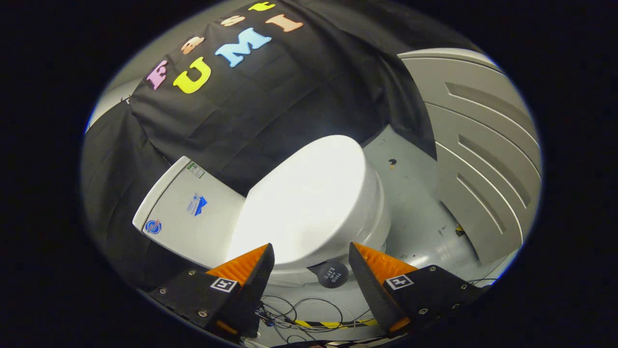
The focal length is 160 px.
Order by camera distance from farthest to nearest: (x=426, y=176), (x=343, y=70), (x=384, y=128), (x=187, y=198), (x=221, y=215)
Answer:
(x=384, y=128), (x=343, y=70), (x=426, y=176), (x=221, y=215), (x=187, y=198)

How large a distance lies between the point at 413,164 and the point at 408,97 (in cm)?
45.0

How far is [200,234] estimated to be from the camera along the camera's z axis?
35.9 centimetres

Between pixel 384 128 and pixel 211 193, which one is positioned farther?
pixel 384 128

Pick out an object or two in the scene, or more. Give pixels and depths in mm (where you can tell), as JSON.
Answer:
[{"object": "grey floor", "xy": [415, 193], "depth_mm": 586}, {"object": "round black disc", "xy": [333, 274]}, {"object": "white cistern", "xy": [186, 213], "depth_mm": 360}, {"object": "bowl", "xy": [379, 217]}, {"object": "grey ribbed panel", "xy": [483, 160]}]

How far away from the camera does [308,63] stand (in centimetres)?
78.2

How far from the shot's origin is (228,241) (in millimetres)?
415

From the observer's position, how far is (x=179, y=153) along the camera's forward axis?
870 millimetres

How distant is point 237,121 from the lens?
93.1 cm

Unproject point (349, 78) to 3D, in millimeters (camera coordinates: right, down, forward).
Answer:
(255, -830, 875)

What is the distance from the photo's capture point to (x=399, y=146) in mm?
862

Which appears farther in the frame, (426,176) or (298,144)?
(298,144)

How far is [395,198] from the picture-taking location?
0.639 meters

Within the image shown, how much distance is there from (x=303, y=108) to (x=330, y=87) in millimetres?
254

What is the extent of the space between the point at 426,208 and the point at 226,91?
4.499ft

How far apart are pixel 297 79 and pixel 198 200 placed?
3.224 ft

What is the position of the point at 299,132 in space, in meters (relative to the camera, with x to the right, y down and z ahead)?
(-0.102, -0.382, 1.058)

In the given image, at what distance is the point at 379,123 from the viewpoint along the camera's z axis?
112.0 centimetres
